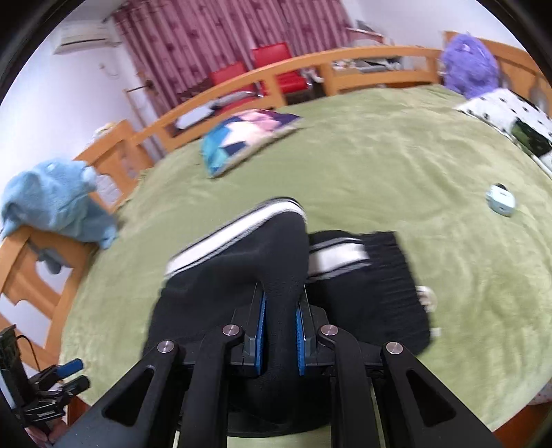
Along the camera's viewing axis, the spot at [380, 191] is 36.7 centimetres out.
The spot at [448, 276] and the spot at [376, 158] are 32.9 centimetres apart.
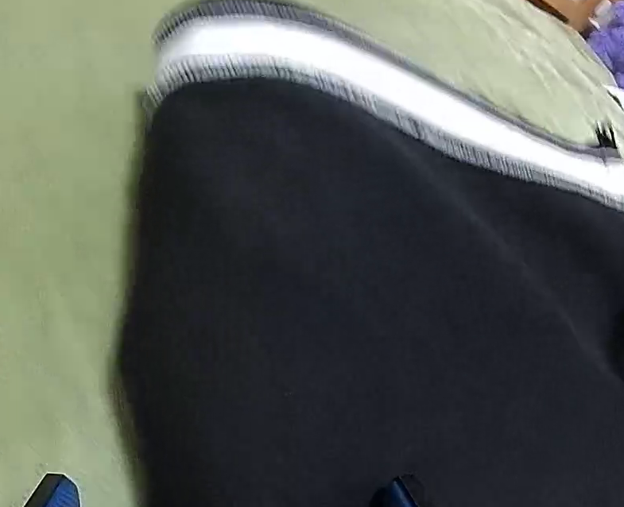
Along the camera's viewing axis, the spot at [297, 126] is 17.2 centimetres out.
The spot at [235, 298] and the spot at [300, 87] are 9.2 centimetres apart.
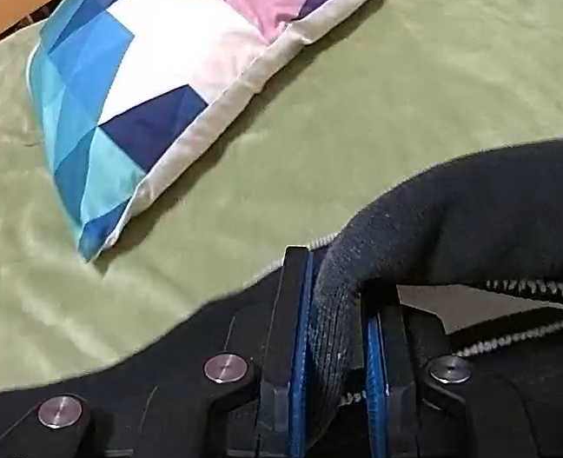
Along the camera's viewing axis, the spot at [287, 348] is 8.8 centimetres out.
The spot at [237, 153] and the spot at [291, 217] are 8.6 centimetres apart.
